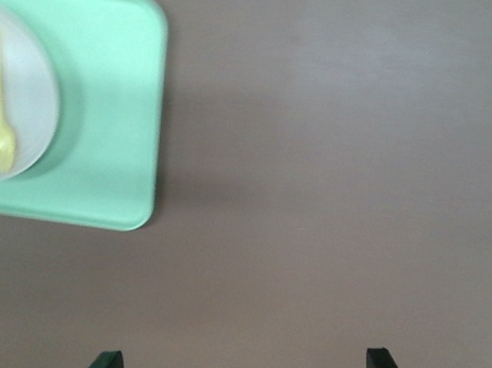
(1) State the up/down offset of the plate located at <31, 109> from the gripper's pointing line in the gripper's own frame. Answer in a sentence.
Solution: That's 13.5 centimeters up, gripper frame.
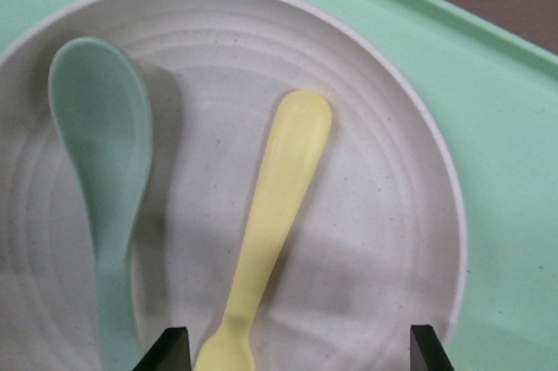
(2) State the up/down offset of the grey-green spoon located at <105, 163> from the gripper's pointing line in the gripper's own frame. Answer in a sentence.
Solution: That's 6.5 centimeters up, gripper frame.
